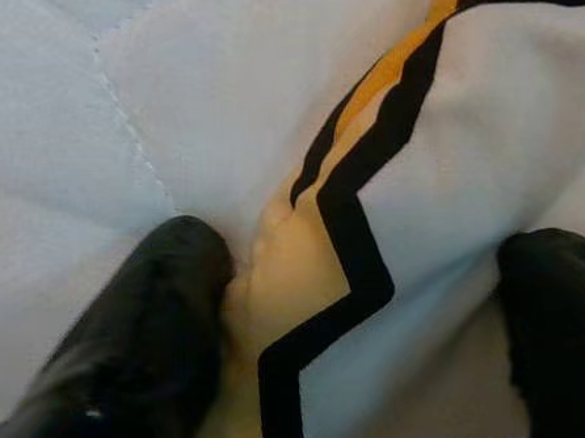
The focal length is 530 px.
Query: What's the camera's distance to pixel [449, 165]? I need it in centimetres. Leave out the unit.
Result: 8.1
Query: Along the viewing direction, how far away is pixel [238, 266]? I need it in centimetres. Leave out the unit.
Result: 9.6
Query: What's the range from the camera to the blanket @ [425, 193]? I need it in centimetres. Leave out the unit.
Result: 8.2
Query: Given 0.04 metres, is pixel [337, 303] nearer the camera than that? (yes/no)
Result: No
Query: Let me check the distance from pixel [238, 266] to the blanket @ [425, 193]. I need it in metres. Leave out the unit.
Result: 0.035
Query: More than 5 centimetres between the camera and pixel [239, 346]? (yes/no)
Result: Yes
